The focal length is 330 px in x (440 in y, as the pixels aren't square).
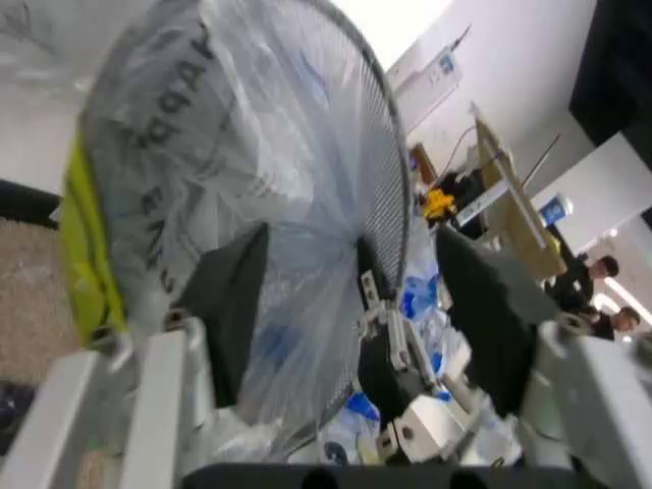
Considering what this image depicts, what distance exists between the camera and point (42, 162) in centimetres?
40.8

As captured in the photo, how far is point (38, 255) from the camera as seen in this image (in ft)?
1.467

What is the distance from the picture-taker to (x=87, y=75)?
13.45 inches

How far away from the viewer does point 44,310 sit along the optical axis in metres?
0.428

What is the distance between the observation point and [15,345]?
389mm

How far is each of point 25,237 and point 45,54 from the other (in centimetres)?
23.2

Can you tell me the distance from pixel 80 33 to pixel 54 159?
0.162m

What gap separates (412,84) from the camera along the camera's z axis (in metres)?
3.253

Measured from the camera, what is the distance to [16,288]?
41.2cm

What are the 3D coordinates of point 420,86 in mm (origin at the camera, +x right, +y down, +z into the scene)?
(955, -1183, 3241)

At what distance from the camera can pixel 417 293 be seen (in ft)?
3.113

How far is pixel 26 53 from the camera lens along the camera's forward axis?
0.298m

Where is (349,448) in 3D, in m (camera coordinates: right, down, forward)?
(0.051, 0.292, 0.634)

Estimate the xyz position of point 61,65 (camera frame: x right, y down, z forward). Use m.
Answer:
(-0.258, -0.133, 0.322)
